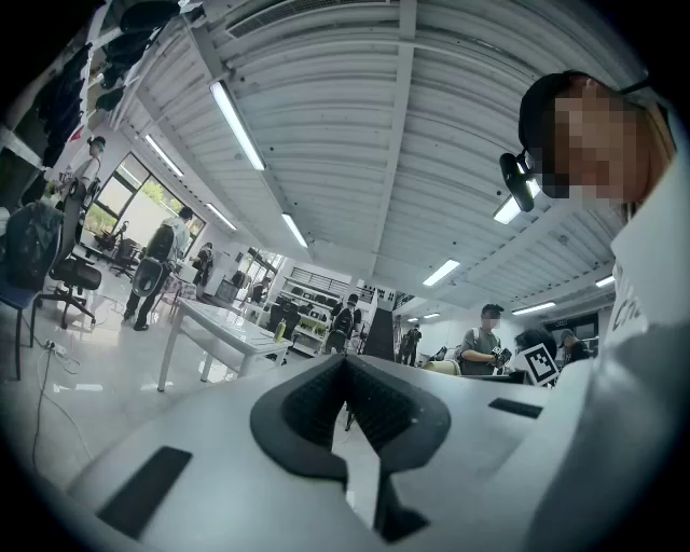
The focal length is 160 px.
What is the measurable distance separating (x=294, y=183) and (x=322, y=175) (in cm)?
62.0

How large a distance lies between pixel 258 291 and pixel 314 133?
14.349 feet

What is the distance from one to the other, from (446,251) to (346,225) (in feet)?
6.591

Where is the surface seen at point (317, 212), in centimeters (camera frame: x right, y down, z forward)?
(-51.3, -126.2, 309.0)

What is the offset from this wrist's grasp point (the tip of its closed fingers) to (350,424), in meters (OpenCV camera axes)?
(0.074, 1.538, 1.279)

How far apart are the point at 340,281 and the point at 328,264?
68.2 centimetres

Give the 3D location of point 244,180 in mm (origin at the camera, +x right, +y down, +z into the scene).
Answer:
(-1958, -1897, 2656)

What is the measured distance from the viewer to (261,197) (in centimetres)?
305.9

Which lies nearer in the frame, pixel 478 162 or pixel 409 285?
pixel 478 162

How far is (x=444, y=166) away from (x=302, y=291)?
13.873ft

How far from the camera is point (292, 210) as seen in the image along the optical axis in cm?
325.2

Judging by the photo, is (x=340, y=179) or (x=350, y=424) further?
(x=340, y=179)

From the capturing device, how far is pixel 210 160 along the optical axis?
221.3cm

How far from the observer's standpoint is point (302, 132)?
5.133 feet

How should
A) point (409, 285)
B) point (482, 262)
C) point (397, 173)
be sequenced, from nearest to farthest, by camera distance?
1. point (397, 173)
2. point (482, 262)
3. point (409, 285)

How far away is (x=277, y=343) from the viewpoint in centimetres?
108.8

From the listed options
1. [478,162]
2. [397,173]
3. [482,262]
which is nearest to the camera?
[478,162]

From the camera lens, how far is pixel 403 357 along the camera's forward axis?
207.32 inches

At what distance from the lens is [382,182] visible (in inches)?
77.53

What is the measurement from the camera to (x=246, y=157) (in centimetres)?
209.4

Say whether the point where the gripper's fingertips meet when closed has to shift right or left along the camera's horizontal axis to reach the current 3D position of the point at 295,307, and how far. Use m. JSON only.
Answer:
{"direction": "left", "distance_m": 0.795}

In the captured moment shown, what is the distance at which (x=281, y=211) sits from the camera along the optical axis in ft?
9.817

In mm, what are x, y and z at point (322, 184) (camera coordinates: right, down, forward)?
(-320, -1439, 2351)

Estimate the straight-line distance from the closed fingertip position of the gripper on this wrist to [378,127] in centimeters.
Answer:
201.6

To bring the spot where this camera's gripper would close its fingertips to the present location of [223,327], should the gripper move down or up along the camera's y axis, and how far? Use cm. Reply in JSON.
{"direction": "down", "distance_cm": 26.2}

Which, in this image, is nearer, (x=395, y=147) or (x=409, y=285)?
(x=395, y=147)

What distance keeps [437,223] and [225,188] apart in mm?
4377
